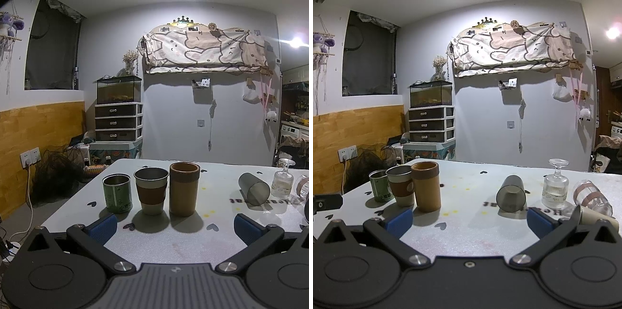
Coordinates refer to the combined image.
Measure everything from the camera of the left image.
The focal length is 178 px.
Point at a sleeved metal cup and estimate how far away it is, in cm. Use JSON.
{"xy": [151, 191], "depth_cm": 39.0}
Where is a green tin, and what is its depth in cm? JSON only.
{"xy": [117, 193], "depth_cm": 40.1}
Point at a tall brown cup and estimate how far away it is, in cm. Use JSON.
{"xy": [184, 189], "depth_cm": 39.3}
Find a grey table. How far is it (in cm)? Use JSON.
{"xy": [176, 242], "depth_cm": 33.8}
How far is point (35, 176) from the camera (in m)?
0.755
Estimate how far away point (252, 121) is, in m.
1.243
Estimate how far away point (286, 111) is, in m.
2.850
